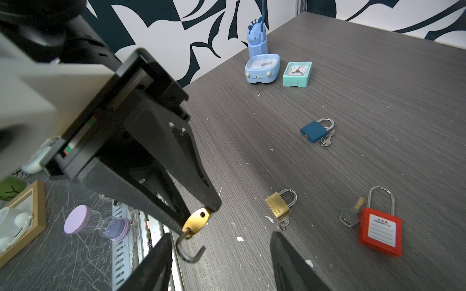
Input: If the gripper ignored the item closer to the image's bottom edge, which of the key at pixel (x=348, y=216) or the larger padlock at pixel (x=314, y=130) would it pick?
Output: the larger padlock
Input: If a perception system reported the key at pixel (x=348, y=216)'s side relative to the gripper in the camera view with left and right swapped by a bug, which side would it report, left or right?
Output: left
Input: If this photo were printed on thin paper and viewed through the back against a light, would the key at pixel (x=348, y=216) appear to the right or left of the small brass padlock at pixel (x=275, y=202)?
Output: left
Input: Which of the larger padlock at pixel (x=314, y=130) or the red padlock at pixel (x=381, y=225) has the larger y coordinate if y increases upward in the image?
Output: the larger padlock
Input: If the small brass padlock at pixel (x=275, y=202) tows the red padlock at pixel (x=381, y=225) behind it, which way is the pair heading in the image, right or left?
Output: left
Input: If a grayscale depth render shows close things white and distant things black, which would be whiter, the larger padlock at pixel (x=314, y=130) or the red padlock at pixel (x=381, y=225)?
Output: the red padlock
